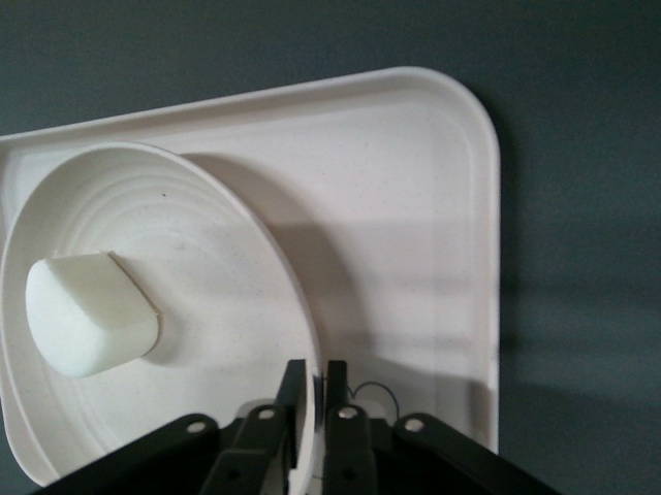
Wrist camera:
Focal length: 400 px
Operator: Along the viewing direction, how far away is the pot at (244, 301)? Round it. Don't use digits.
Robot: no pot in view
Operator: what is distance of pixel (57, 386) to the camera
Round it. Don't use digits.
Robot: nine inches
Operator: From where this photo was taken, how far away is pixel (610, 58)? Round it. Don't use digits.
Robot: five inches
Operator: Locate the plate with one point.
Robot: (223, 300)
